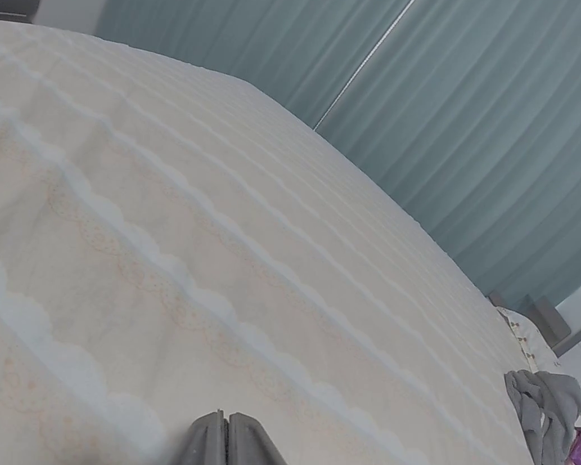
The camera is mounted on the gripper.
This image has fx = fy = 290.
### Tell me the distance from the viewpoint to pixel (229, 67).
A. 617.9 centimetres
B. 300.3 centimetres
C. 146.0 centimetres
C.

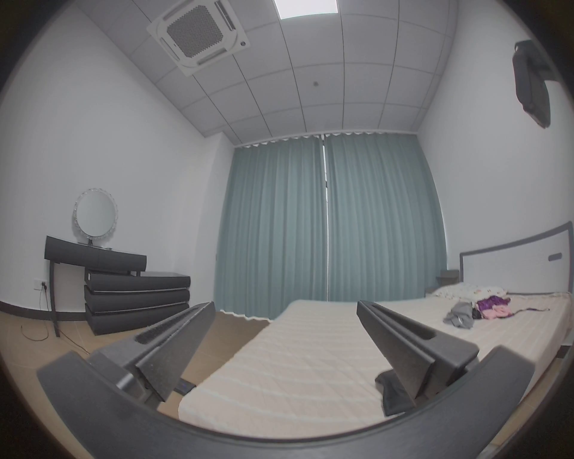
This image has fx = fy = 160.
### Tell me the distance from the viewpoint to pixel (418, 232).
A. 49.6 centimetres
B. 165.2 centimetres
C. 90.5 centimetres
B.

